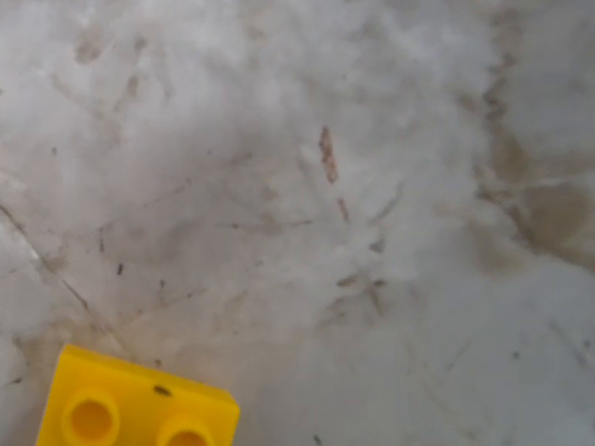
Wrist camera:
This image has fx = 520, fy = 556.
1. How far is pixel <252, 136> from where the picture was taken?
9.8cm from the camera.
2. What's the camera's distance to the point at <184, 109>?
It's 9.4cm away.
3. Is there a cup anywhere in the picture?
No, there isn't.
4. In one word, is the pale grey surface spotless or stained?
Stained
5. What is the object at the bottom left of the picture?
It is a yellow toy building brick with round studs.
